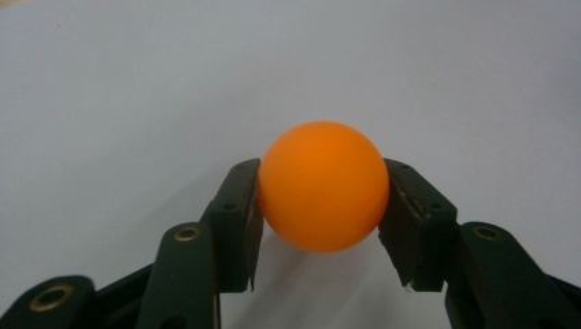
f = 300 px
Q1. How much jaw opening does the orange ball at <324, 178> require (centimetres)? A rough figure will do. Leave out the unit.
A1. 4

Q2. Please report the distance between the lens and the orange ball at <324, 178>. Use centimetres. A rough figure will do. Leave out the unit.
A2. 8

